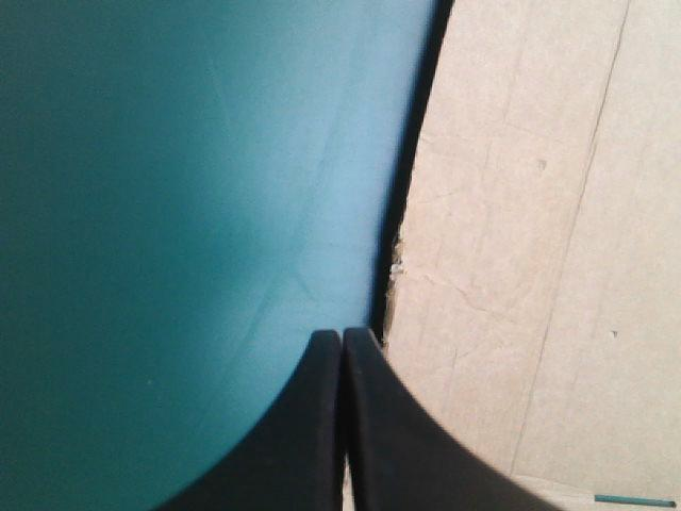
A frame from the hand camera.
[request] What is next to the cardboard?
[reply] A smooth teal surface is to the left of the cardboard.
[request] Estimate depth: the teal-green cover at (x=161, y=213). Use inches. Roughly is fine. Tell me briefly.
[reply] Around 9 inches.
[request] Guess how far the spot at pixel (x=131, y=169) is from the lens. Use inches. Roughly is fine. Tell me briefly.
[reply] Approximately 9 inches.
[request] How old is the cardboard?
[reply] Can't tell from the photo.
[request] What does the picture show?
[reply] A dark gripper points at the edge of a worn piece of brown cardboard beside a smooth teal surface.
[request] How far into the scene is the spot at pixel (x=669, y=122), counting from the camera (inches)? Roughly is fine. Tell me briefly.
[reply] Roughly 11 inches from the viewpoint.
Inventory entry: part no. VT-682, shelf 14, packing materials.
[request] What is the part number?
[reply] VT-682
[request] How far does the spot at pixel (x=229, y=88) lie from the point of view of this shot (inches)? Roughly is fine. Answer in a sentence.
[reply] That's 9 inches.
